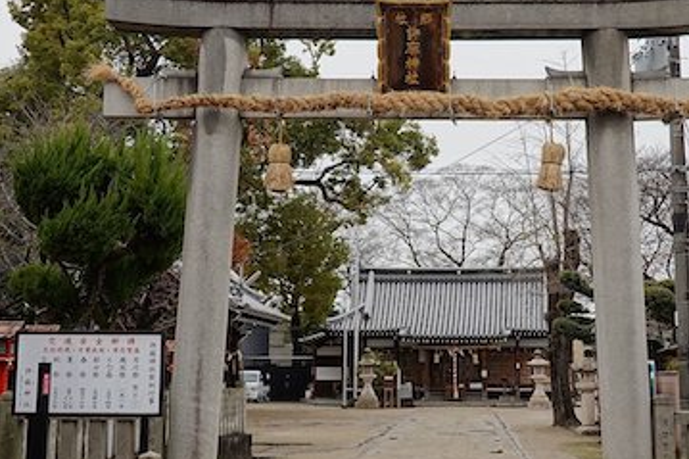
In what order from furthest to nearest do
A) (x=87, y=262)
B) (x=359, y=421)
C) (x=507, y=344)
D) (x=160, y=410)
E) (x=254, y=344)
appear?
(x=254, y=344)
(x=507, y=344)
(x=359, y=421)
(x=87, y=262)
(x=160, y=410)

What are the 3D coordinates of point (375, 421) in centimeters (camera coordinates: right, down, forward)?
(99, 609, 3186)

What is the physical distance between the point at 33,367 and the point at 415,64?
4.86 m

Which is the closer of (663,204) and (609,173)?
(609,173)

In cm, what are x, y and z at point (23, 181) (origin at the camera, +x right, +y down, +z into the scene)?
(-410, -62, 1309)

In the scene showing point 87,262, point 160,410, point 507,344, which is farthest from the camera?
point 507,344

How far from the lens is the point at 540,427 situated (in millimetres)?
28562

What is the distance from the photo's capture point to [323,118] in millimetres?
10661

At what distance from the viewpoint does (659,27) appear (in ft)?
33.1

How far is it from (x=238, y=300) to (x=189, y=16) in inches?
631

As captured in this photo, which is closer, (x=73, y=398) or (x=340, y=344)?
(x=73, y=398)

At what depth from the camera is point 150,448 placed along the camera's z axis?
10271 mm

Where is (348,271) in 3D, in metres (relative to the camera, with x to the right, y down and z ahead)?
(0.21, 2.06, 48.95)

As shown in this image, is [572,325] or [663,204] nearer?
[572,325]

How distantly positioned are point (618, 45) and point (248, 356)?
142 ft

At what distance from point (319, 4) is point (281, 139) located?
59.9 inches

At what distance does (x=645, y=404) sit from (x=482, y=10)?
4.37 m

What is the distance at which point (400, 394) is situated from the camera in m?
43.0

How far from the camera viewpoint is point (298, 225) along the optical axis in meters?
32.5

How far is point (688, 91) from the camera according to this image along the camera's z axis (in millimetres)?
10124

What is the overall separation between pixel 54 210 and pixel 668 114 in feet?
25.7

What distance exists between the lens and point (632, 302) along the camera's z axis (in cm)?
985

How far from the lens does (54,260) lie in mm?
13029
